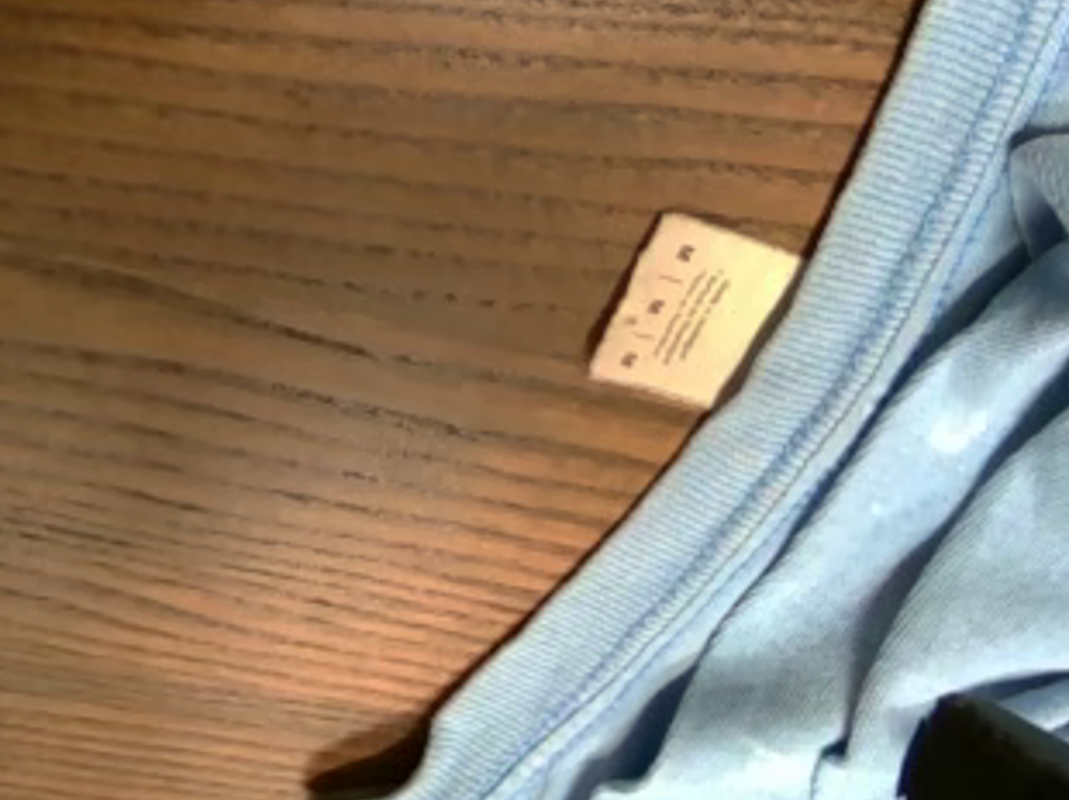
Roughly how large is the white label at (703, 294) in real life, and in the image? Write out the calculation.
True span ≈ 2.6 cm
Endpoints: (658, 392), (732, 232)
Span in the image = √((732 - 658)² + (392 - 232)²) = 176 px
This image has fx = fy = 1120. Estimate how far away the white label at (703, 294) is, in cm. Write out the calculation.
Distance = focal length · true span / span in the image = 1120 · 2.6 / 176 = 16.5 cm
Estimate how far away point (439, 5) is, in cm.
14.1
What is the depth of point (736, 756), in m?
0.189
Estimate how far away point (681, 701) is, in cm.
19.5
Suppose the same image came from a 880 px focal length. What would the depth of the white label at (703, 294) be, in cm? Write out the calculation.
Distance = focal length · true span / span in the image = 880 · 2.6 / 176 = 13.0 cm
